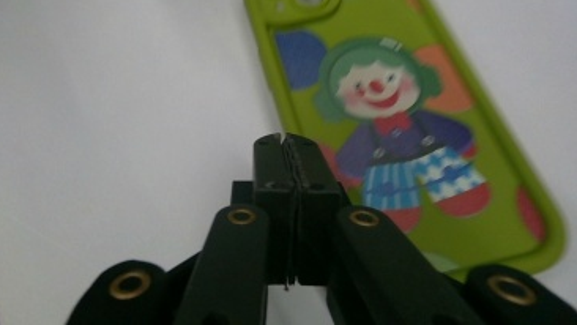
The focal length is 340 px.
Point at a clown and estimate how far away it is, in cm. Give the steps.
Pixel: (407, 145)
Opposite edges: (366, 40), (420, 208)
Apparent span = sqrt((420 - 366)**2 + (208 - 40)**2) = 176 px
Real span ~ 6.9 cm
Distance = focal length * real span / apparent span = 340 * 6.9 / 176 = 13.3 cm
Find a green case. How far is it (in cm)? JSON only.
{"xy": [380, 93], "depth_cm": 13.0}
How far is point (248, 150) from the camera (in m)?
0.138
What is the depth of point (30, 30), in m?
0.178
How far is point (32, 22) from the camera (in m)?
0.180
